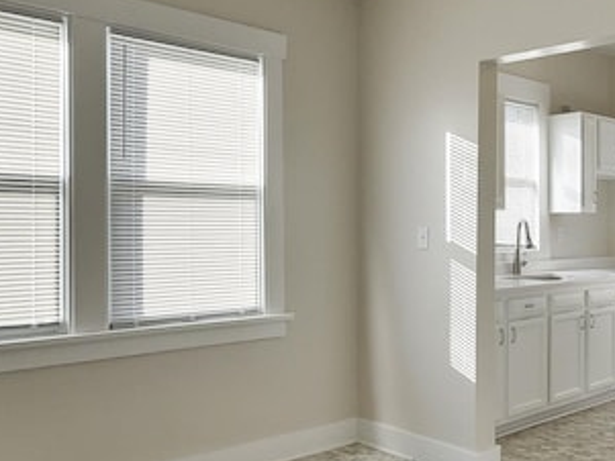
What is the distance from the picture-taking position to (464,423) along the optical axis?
3.66m

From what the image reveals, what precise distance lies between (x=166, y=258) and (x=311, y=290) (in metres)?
0.89

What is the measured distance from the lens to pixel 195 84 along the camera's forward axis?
3.60 meters

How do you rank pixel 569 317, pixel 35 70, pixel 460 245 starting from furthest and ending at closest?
pixel 569 317 → pixel 460 245 → pixel 35 70

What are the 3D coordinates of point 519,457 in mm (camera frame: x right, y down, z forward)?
(1150, 1230, 3875)

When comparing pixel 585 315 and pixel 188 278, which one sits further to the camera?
pixel 585 315

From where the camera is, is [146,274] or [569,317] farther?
[569,317]

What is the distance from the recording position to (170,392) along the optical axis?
11.5ft

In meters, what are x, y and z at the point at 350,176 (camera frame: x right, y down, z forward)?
(0.25, -0.31, 4.21)

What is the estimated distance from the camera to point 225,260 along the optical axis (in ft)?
12.3

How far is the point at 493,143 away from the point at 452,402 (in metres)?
1.35

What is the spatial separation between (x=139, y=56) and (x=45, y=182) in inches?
28.6

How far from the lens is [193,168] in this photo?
11.8 feet

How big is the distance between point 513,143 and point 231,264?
2543 mm

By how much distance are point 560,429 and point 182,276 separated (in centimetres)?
249

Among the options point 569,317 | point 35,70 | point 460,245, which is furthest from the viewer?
point 569,317

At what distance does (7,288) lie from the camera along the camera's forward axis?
3.05 m

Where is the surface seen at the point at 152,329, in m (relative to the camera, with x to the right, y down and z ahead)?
(-0.70, 0.45, 3.41)

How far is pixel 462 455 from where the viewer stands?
3.64m

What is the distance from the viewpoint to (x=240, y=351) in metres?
3.76

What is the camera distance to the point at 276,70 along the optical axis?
152 inches

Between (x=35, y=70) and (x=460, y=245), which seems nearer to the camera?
(x=35, y=70)

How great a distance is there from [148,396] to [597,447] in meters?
2.45
